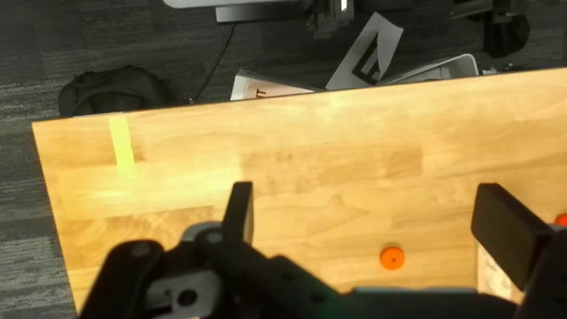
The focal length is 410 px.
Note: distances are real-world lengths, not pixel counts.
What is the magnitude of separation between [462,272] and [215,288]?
25.32 inches

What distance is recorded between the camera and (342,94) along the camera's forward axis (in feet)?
1.93

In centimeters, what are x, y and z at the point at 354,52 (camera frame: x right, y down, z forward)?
(23.4, -35.6, 136.1)

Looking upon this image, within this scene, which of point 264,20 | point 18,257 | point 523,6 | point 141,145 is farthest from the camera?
point 18,257

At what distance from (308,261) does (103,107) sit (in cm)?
84.8

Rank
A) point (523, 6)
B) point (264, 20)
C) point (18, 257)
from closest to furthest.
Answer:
point (523, 6), point (264, 20), point (18, 257)

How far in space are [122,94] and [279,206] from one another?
790mm

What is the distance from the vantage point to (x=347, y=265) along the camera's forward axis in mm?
649

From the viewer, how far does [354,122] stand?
597 mm

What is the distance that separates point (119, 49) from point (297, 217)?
1.04m

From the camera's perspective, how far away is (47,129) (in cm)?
58.4

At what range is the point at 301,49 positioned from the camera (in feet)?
4.58

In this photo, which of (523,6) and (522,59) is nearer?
(523,6)

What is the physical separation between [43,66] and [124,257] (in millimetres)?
1522

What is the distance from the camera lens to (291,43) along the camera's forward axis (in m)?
1.39

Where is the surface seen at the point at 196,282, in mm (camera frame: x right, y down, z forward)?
(-24, 33, 114)

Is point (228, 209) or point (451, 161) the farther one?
point (451, 161)

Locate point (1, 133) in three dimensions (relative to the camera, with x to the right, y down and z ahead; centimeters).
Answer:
(-96.8, -9.0, 142.9)

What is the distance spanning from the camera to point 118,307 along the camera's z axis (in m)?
0.09

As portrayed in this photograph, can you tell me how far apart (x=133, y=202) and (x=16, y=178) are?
1.12 meters

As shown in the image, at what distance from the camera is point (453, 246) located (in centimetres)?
65.2

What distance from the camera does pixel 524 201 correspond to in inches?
25.27
